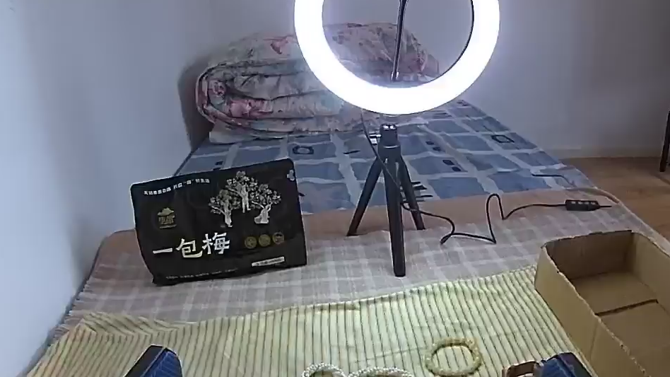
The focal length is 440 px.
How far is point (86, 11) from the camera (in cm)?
59.3
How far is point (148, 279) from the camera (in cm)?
59.4
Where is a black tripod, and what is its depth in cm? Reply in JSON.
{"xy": [395, 196], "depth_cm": 60.0}
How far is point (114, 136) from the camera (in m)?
0.739
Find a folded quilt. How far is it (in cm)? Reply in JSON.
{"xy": [278, 80], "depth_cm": 122.3}
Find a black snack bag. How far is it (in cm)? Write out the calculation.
Position in the image: (221, 222)
Endpoints: (211, 171), (227, 276)
Size in the image = √((227 − 211)² + (276 − 171)²) = 106 px
Actual size ≈ 14.7 cm
Depth = focal length × actual size ÷ size in the image = 440 × 14.7 ÷ 106 = 61.0 cm
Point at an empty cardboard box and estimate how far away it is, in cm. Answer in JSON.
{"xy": [638, 307], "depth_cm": 46.6}
